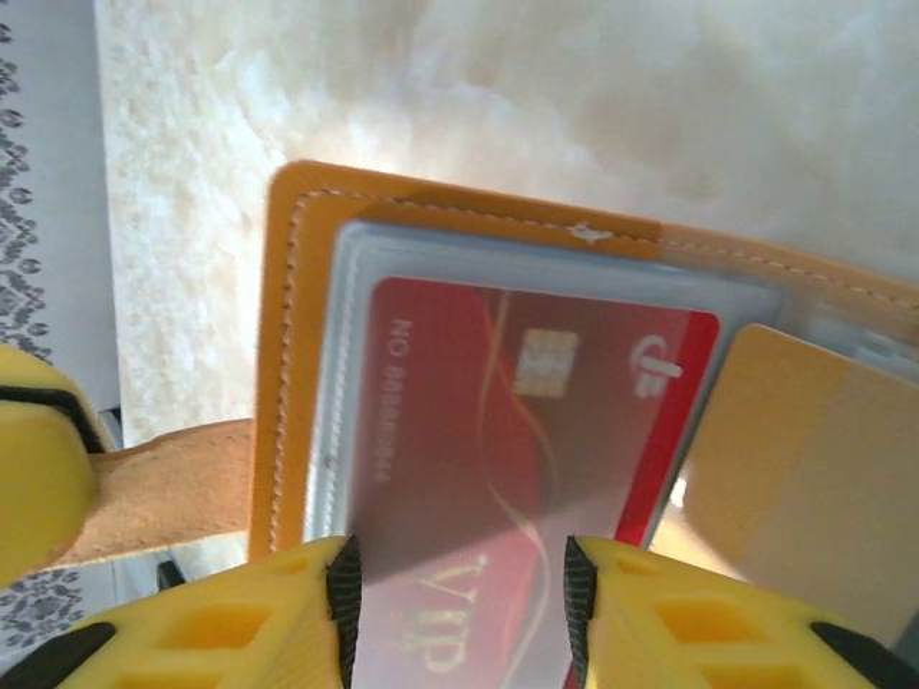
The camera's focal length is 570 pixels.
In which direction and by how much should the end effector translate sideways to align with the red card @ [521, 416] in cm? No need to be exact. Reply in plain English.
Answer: Just about 1 centimeter to the right.
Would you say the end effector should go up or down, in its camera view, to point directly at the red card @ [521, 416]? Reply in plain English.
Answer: Shift up, then it points at the red card @ [521, 416].
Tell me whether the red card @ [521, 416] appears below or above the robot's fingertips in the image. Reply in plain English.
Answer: In the image, the red card @ [521, 416] is above the robot's fingertips.
